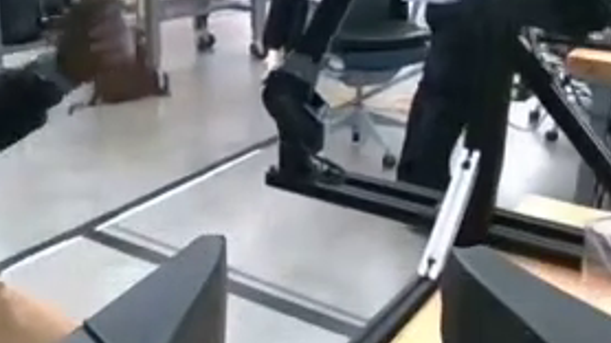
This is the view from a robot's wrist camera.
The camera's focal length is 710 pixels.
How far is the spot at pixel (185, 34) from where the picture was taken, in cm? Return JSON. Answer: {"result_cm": 557.4}
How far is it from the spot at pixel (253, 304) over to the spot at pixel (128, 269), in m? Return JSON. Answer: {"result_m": 0.475}
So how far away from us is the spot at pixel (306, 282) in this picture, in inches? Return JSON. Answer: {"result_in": 94.5}
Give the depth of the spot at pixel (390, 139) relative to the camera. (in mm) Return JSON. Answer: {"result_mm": 3689}
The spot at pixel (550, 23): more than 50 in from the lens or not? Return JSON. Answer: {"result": false}
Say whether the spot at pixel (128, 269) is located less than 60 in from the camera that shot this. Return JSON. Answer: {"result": false}
